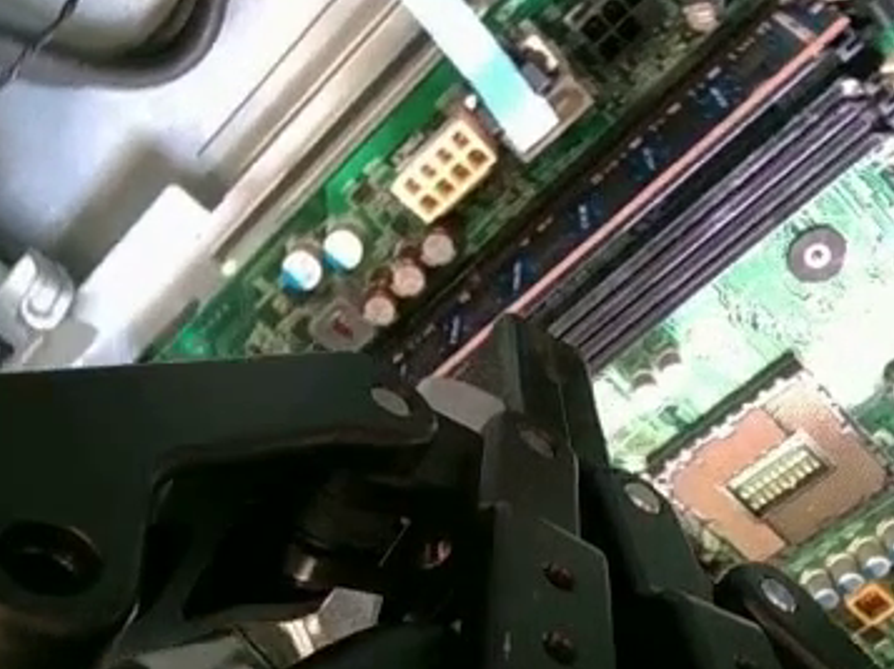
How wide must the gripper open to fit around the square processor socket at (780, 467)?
1.6 inches.
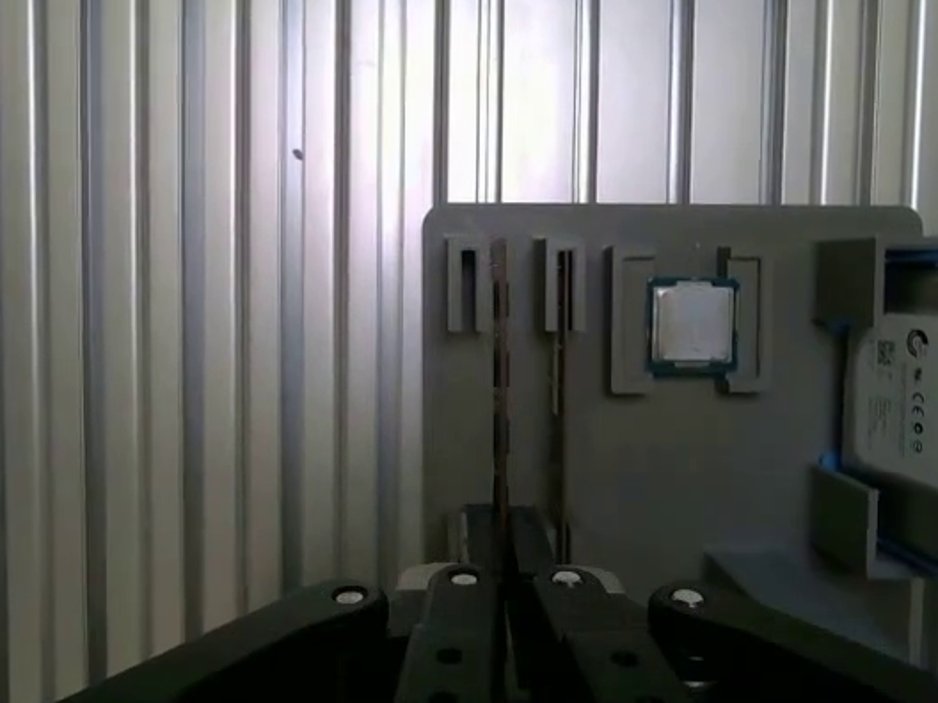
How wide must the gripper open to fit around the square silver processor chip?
1.3 inches.
